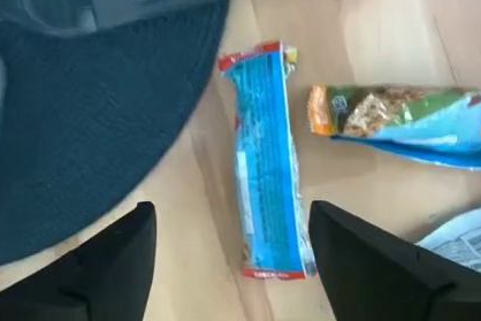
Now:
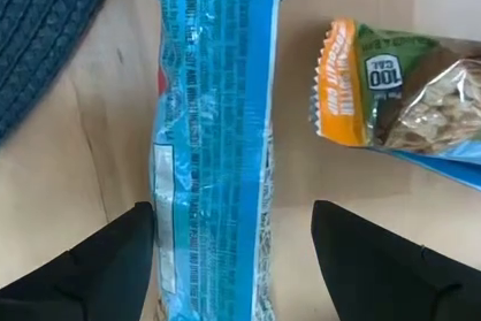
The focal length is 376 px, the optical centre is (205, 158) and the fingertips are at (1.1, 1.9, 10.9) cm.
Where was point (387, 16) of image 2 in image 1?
[340, 80]
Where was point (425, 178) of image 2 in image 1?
[381, 160]
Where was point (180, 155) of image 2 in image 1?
[249, 155]
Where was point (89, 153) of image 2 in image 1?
[199, 169]
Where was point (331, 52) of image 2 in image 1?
[315, 98]
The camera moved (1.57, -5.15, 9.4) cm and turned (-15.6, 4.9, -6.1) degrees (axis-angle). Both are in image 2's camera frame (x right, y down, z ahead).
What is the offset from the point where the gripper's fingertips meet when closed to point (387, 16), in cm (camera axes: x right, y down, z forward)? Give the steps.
Match in image 1: (340, 80)
Lens distortion: small
Without the rotation = (340, 80) rotated by (15.6, -4.9, 6.1) degrees = (329, -17)
Disparity in x = 329 - 387 = -58 px
Pixels from centre = 329 - 205 = 124 px
Depth = (focal length * move right - pixels from centre * move ahead) / disparity = (376 * 1.57 - 124 * 9.4) / (-58) = (590.32 - 1165.6) / (-58) = -575.28 / (-58) = 9.9 cm
Right of the camera = (x - centre x) * depth / focal length = (387 - 205) * 9.9 / 376 = 4.8 cm
Down from the camera = (y - centre y) * depth / focal length = (16 - 158) * 9.9 / 376 = -3.7 cm
From the fingertips = (right, down, depth) - fingertips = (4.8, -3.7, 9.9) - (1.1, 1.9, 10.9) = (3.7, -5.6, -1.0) cm
Between the fingers? no
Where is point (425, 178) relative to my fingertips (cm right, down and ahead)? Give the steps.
Match in image 1: (381, 160)
Lens distortion: small
Without the rotation = (381, 160) rotated by (15.6, -4.9, 6.1) degrees = (352, 74)
Disparity in y = 74 - 178 = -104 px
Pixels from centre = 74 - 158 = -84 px
Depth = (focal length * move down - pixels from centre * move ahead) / disparity = (376 * (-5.15) - (-84) * 9.4) / (-104) = (-1936.4 - (-789.6)) / (-104) = -1146.8 / (-104) = 11.0 cm
Right of the camera = (x - centre x) * depth / focal length = (425 - 205) * 11.0 / 376 = 6.4 cm
Down from the camera = (y - centre y) * depth / focal length = (178 - 158) * 11.0 / 376 = 0.6 cm
From the fingertips = (right, down, depth) - fingertips = (6.4, 0.6, 11.0) - (1.1, 1.9, 10.9) = (5.3, -1.3, 0.1) cm
Between the fingers? no
